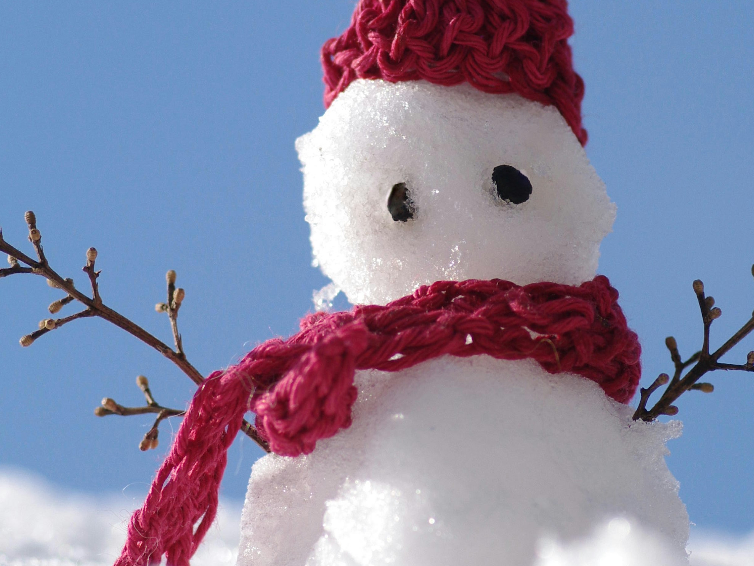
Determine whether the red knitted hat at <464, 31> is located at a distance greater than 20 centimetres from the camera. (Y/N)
Y
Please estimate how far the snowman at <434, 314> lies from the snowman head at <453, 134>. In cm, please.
2.8 centimetres
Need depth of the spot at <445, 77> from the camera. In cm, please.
26.4 centimetres
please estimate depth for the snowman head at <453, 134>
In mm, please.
260 millimetres
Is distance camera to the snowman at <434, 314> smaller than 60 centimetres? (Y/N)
Y
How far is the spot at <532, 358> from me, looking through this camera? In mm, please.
249 millimetres
